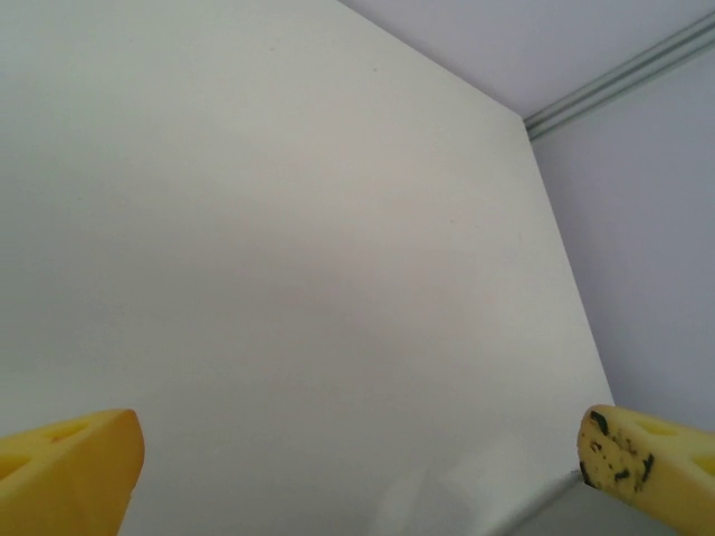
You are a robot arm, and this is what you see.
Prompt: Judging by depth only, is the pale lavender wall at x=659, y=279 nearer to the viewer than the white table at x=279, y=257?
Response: No

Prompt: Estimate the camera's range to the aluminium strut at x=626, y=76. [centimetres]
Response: 64.9

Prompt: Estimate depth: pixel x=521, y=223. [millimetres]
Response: 586

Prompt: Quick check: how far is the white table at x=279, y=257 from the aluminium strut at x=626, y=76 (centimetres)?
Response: 64.7

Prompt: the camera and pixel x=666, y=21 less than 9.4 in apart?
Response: No

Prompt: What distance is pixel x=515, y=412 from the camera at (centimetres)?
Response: 42.8

